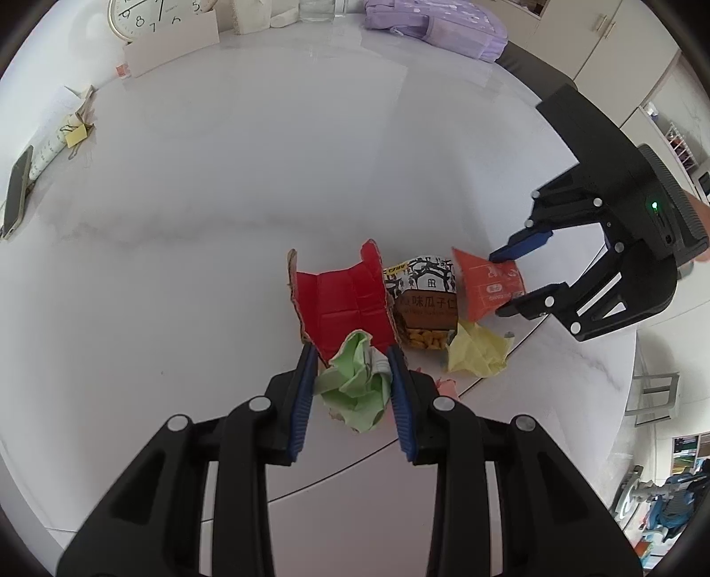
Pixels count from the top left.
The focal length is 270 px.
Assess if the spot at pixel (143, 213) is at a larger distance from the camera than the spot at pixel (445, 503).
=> yes
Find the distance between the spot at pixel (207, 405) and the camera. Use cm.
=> 15.4 centimetres or so.
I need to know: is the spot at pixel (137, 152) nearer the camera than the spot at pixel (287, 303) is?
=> no
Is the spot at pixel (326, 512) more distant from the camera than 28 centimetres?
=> no
